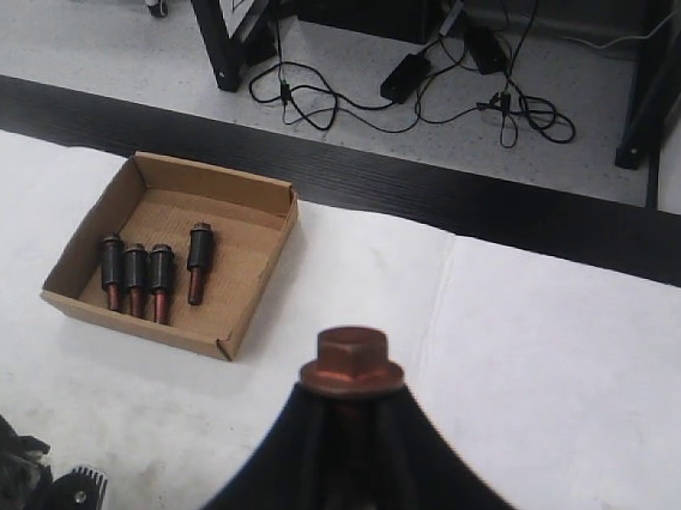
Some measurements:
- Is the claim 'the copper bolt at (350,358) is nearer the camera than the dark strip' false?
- no
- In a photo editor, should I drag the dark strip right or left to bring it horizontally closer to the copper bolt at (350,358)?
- left
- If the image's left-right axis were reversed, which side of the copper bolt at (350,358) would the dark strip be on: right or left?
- left
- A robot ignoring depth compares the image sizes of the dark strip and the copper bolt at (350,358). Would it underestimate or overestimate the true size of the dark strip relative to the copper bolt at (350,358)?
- underestimate
